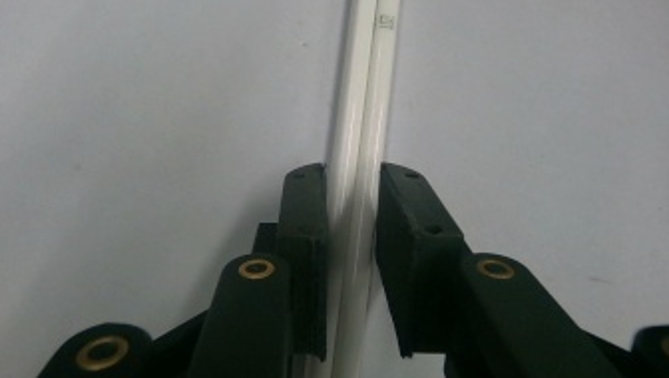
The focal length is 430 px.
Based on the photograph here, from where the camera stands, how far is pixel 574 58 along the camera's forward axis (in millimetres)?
149

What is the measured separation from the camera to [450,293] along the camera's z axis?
0.07 metres

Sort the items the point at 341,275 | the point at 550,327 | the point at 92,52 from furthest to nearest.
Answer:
the point at 92,52, the point at 341,275, the point at 550,327

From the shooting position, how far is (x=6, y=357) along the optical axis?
0.09 m

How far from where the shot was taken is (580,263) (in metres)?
0.12

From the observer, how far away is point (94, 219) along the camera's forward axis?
0.341 ft

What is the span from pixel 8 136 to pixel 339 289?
0.306 feet

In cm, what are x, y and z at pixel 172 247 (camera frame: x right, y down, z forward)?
(-4.0, 1.4, 10.5)

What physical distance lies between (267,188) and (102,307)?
48mm

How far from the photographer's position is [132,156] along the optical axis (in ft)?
0.36

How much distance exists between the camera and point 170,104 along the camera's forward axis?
11.8cm

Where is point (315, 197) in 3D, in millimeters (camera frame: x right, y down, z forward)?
(-4, 2, 85)

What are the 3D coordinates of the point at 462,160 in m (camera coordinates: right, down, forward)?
(0.037, -0.009, 0.128)

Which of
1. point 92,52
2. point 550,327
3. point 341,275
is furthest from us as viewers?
point 92,52

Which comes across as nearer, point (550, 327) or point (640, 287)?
point (550, 327)

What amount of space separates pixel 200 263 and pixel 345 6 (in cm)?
9.3

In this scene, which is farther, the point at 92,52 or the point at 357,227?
the point at 92,52

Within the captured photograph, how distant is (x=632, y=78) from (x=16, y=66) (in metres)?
0.19

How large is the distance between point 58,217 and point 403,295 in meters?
0.09

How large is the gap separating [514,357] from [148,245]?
85 mm

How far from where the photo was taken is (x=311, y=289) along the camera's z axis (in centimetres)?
7.2

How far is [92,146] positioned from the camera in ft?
0.36

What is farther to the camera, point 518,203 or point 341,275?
point 518,203
